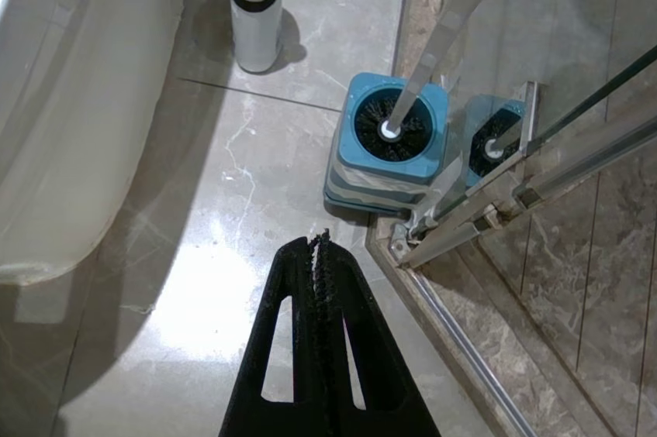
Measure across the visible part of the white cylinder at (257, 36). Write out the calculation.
Physical span ≈ 5.2 cm
Edge pixels: (233, 36), (280, 36)
Apparent span = 280 − 233 = 47 px
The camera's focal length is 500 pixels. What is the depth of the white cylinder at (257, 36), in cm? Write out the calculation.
Distance from the camera = focal length × physical span ÷ apparent span = 500 × 5.2 ÷ 47 = 55.3 cm
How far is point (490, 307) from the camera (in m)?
0.542
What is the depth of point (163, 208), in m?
0.591
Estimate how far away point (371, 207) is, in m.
0.549
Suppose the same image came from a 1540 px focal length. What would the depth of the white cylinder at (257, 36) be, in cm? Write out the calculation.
Distance from the camera = focal length × physical span ÷ apparent span = 1540 × 5.2 ÷ 47 = 170.4 cm
